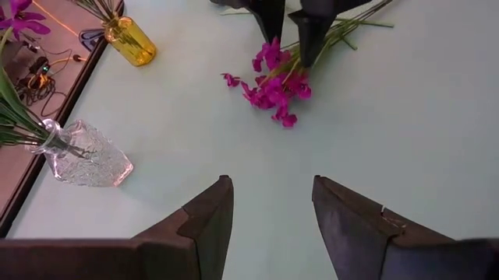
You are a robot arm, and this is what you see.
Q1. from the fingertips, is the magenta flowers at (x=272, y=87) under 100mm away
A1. nope

